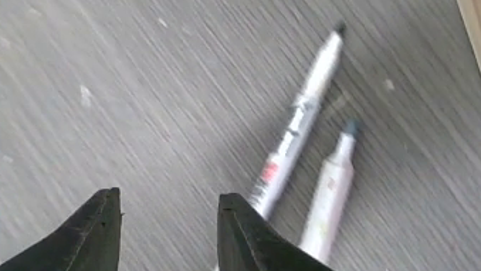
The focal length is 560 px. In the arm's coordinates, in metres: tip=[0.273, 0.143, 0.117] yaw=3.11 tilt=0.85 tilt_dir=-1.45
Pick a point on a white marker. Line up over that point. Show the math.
White marker: pixel (283, 159)
Where the gripper would land: (211, 166)
Error right in the picture ≈ 0.032 m
Error up in the picture ≈ 0.004 m
Picture right, in the arm's axes = (cos(yaw), sin(yaw)) = (cos(3.11), sin(3.11)) = (-1.000, 0.032)
Picture up, in the arm's axes = (-sin(yaw), cos(yaw)) = (-0.032, -1.000)
Move = error right × picture right + error up × picture up = 0.032 × (-1.000, 0.032) + 0.004 × (-0.032, -1.000) = (-0.032, -0.003) m
Goal = tip + move = (0.273, 0.143) + (-0.032, -0.003) = (0.241, 0.140) m
Distance to move = √((-0.032)² + (-0.003)²) = 0.032 m
Lined up already (within 0.02 m)? 0.032 ≥ 0.02, so no
